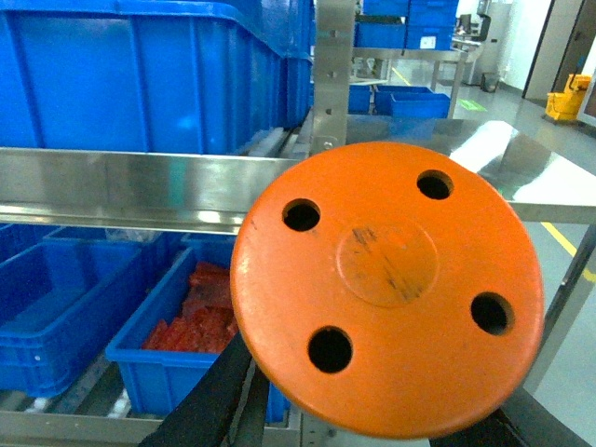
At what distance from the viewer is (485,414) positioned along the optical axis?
0.215 ft

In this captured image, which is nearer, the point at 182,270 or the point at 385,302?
the point at 385,302

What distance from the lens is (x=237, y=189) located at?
448mm

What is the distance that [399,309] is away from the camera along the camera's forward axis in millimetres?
72

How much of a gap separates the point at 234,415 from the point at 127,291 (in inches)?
42.49

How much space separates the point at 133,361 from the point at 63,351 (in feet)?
0.714

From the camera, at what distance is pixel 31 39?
0.397 meters

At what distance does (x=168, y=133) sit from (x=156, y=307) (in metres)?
0.567

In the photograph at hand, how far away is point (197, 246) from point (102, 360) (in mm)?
386

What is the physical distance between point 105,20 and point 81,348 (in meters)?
0.731

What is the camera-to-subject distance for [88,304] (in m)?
0.856

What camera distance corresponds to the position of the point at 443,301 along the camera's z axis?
0.072 m

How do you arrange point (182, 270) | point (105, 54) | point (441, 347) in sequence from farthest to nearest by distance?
point (182, 270)
point (105, 54)
point (441, 347)

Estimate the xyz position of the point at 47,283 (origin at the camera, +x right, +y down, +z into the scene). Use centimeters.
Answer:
(-77.6, 15.4, 112.3)

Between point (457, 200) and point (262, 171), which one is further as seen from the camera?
point (262, 171)

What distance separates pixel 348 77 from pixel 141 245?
2.807 feet

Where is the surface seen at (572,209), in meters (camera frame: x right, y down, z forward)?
(0.480, -0.041, 0.670)

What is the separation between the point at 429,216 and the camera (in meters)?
0.074

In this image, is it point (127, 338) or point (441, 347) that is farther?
point (127, 338)

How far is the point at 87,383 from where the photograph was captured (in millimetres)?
816

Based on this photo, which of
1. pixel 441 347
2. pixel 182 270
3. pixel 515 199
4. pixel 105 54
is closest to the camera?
pixel 441 347

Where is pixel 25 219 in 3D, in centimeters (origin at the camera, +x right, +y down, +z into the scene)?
(-35.4, -1.7, 47.2)

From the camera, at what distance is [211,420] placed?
64 mm
